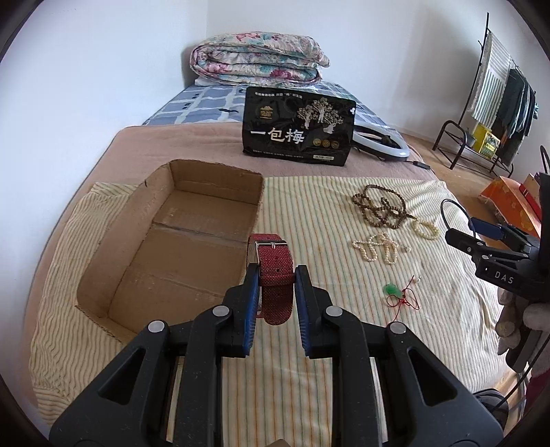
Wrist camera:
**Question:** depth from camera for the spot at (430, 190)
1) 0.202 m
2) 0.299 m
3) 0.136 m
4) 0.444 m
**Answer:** 4

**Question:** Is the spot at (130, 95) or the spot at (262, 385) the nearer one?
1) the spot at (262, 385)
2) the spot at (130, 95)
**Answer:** 1

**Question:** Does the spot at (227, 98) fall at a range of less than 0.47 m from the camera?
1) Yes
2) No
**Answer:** 2

